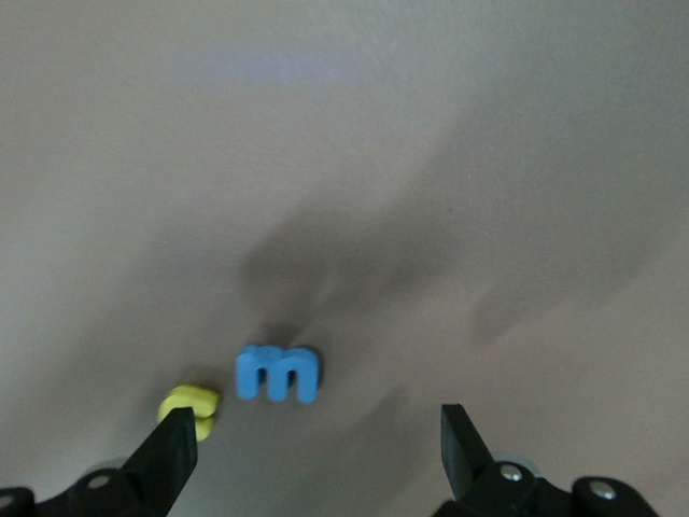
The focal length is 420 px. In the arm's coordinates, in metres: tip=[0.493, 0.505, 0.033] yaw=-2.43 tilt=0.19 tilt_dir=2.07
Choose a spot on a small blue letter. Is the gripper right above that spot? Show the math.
Small blue letter: at (269, 360)
Going straight down, the gripper lands at: (326, 366)
Error right in the picture: about -0.024 m
Error up in the picture: about 0.007 m
Picture right, in the arm's axes = (cos(yaw), sin(yaw)) = (cos(-2.43), sin(-2.43)) = (-0.757, -0.653)
Picture up, in the arm's axes = (-sin(yaw), cos(yaw)) = (0.653, -0.757)
Move = error right * picture right + error up * picture up = -0.024 * (-0.757, -0.653) + 0.007 * (0.653, -0.757) = (0.023, 0.010) m
Goal = tip + move = (0.493, 0.505) + (0.023, 0.010) = (0.516, 0.515) m
Distance to move = sqrt(0.023^2 + 0.010^2) = 0.025 m
Lined up (within 0.02 m)? 0.025 >= 0.02, so no
